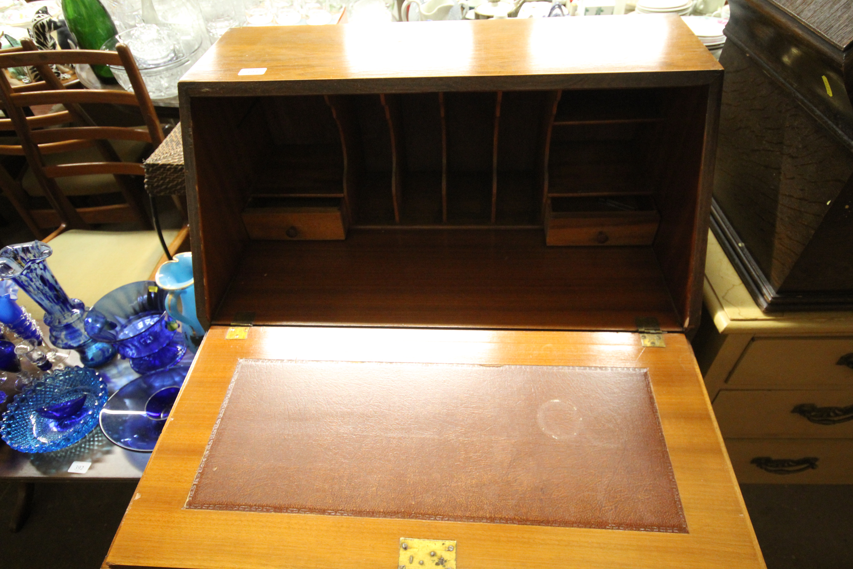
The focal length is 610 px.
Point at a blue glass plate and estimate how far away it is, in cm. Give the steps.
Location: (142, 409)
Endpoints: (112, 441), (182, 365)
Apparent size = sqrt((182 - 112)^2 + (441 - 365)^2) = 103 px
Real size ≈ 17.5 cm
Distance from the camera = focal length * real size / apparent size = 610 * 17.5 / 103 = 103.6 cm
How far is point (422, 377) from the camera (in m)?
0.842
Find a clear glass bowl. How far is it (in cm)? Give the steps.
Location: (158, 56)
Endpoints: (110, 66), (202, 51)
Apparent size = sqrt((202 - 110)^2 + (66 - 51)^2) = 93 px
Real size ≈ 24.2 cm
Distance from the camera = focal length * real size / apparent size = 610 * 24.2 / 93 = 158.7 cm
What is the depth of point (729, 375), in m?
0.998
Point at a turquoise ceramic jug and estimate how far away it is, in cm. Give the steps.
Location: (182, 296)
Endpoints: (175, 255), (194, 351)
Apparent size = sqrt((194 - 175)^2 + (351 - 255)^2) = 98 px
Real size ≈ 16.9 cm
Distance from the camera = focal length * real size / apparent size = 610 * 16.9 / 98 = 105.2 cm
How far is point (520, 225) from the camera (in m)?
1.041
